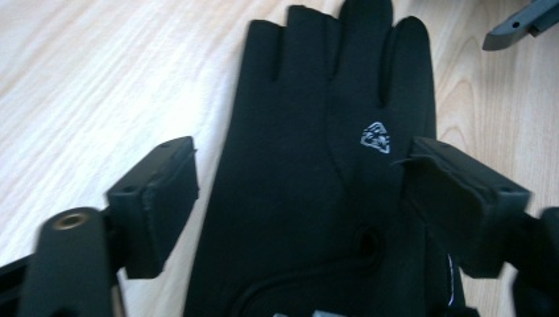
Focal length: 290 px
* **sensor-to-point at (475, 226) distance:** 2.7 in.
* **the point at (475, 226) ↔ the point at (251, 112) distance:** 3.9 in.
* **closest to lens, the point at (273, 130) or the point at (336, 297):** The point at (336, 297).
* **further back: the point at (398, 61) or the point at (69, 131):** The point at (398, 61).
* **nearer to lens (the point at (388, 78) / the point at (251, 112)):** The point at (251, 112).
